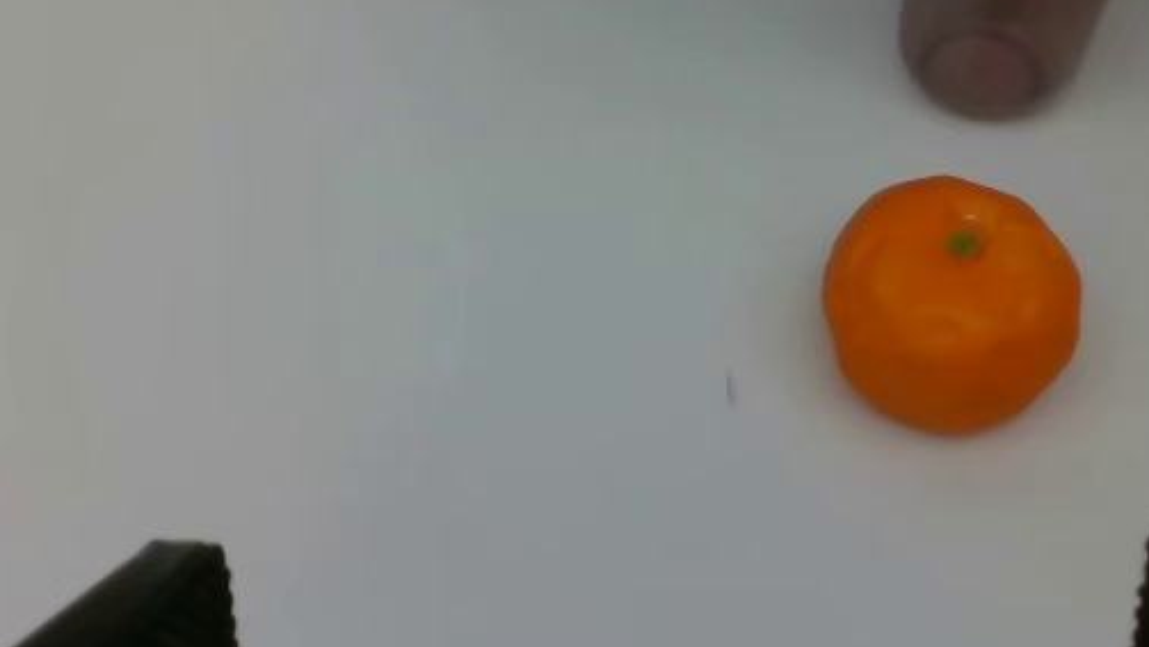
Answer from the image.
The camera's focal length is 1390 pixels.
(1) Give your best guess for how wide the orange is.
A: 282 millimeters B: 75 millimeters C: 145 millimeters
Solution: B: 75 millimeters
